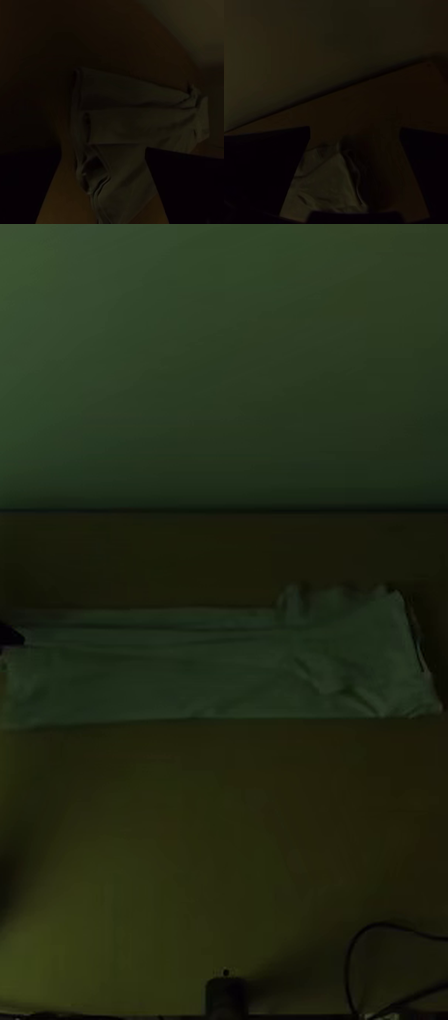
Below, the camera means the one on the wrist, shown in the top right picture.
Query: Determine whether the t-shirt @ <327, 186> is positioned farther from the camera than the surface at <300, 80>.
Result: nope
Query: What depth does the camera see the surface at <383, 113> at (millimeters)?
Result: Maybe 372 millimeters.
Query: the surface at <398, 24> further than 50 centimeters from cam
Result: nope
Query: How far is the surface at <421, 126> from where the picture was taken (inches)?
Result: The surface at <421, 126> sits about 12.6 inches away.
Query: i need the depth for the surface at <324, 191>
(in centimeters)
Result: I'd estimate 34.7 centimeters.
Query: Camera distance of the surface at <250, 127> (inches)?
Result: Estimated at 22.3 inches.
